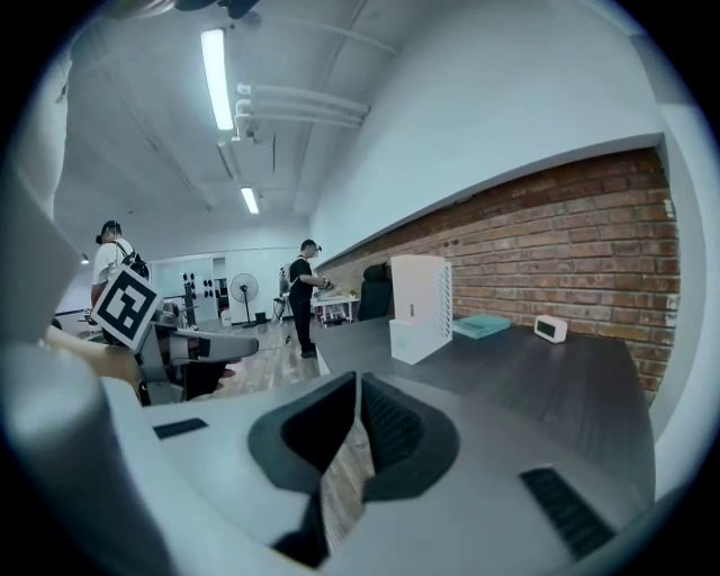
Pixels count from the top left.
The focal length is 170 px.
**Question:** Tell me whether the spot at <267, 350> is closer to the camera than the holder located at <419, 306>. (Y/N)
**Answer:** N

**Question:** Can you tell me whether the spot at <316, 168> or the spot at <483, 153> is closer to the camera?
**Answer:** spot at <483, 153>

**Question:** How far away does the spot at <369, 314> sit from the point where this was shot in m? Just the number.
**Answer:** 1.595

